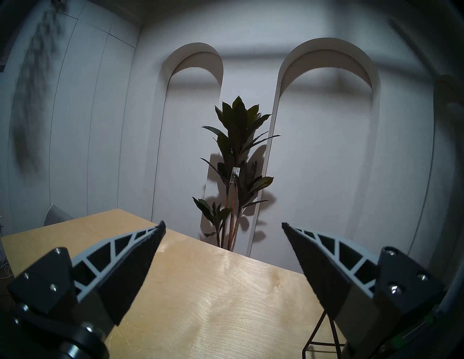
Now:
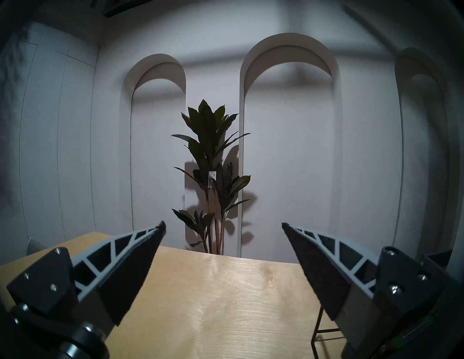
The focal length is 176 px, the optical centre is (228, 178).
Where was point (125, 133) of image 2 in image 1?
[158, 117]
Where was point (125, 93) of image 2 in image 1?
[162, 77]
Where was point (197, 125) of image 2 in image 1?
[228, 120]
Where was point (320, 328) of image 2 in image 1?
[313, 339]
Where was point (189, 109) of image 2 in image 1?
[223, 103]
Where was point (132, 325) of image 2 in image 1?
[145, 305]
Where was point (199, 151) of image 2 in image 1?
[227, 145]
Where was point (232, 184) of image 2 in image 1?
[253, 182]
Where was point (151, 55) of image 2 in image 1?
[192, 43]
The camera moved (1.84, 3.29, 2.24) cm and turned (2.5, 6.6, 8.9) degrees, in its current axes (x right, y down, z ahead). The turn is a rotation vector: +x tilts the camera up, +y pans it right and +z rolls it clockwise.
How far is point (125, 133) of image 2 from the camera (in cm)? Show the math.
Match in image 1: (158, 117)
Lens distortion: small
Without the rotation = (158, 117) rotated by (-2.5, -6.6, -8.9) degrees = (126, 136)
Parallax in y = 136 - 133 = 3 px, too small to triangulate
Depth ≈ 184.8 cm
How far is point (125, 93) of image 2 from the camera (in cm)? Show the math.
Match in image 1: (162, 77)
Lens distortion: too large to triangulate
Depth ≈ 176.1 cm
